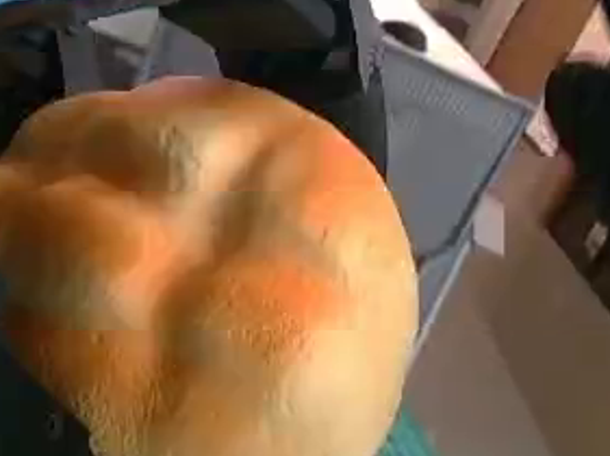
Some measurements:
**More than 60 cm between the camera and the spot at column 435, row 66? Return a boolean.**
true

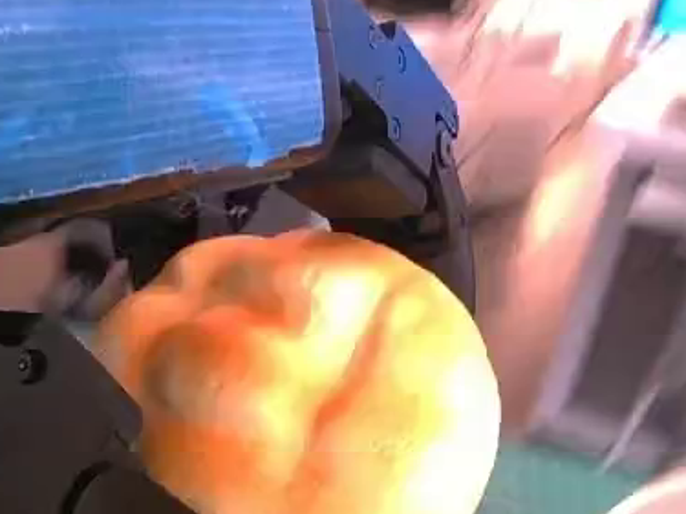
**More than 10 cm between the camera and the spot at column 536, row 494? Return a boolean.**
true

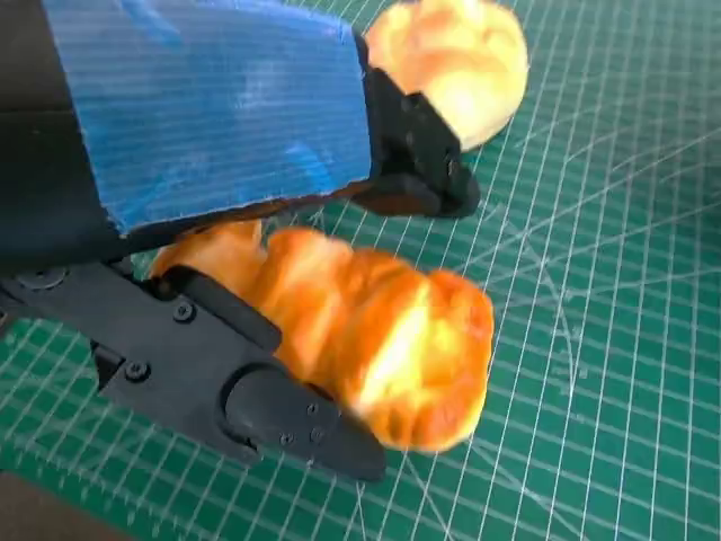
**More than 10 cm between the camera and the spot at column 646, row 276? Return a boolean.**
true

